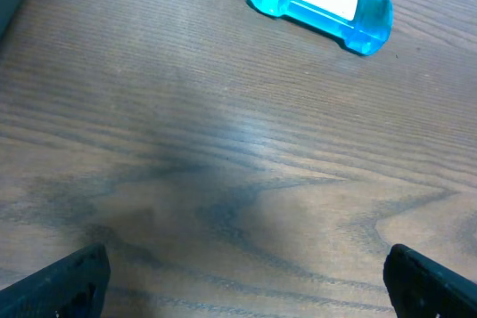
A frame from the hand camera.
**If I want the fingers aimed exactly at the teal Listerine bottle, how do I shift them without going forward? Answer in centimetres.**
9.6 cm right and 7.2 cm up

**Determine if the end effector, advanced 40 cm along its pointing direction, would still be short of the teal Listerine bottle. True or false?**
False

